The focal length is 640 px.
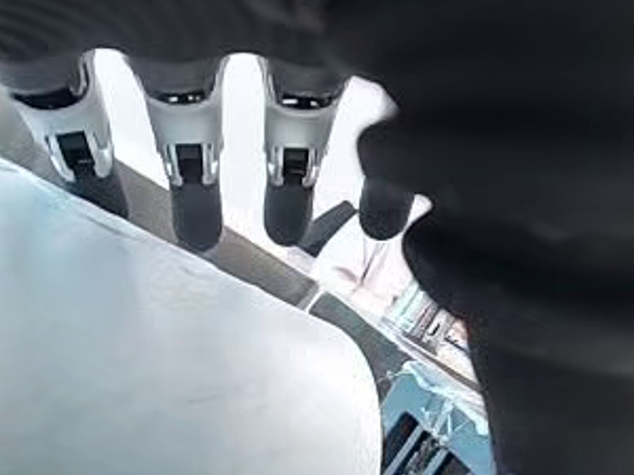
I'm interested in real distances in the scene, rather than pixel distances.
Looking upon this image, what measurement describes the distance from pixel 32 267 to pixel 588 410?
0.269 ft

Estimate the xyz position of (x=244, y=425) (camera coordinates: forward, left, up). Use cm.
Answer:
(11.1, 1.3, -3.3)

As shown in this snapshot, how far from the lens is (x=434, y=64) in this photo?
0.208ft

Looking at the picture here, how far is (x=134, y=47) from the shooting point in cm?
9.2

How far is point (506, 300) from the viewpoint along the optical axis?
64 millimetres

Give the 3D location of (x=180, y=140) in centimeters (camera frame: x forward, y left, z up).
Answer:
(16.0, 3.3, 2.4)

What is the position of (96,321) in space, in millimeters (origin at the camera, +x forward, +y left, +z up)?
(102, 36, -14)

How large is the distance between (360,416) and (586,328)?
75 millimetres

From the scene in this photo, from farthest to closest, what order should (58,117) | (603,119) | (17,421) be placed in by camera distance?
(58,117) → (17,421) → (603,119)

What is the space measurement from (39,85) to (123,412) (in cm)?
5.5

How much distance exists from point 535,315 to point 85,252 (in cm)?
7.5

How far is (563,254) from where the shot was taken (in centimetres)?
6.2

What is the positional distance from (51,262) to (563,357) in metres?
0.078

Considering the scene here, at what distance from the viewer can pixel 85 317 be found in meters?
0.102

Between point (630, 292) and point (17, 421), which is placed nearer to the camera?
point (630, 292)

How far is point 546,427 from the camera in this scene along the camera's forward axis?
67 mm

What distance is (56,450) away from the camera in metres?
0.092

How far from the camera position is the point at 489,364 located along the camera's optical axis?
71 millimetres

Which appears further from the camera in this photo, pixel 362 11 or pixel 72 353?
pixel 72 353

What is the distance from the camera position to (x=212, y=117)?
0.509 feet

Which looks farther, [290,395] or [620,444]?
[290,395]

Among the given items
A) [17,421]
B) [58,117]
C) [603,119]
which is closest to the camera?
[603,119]
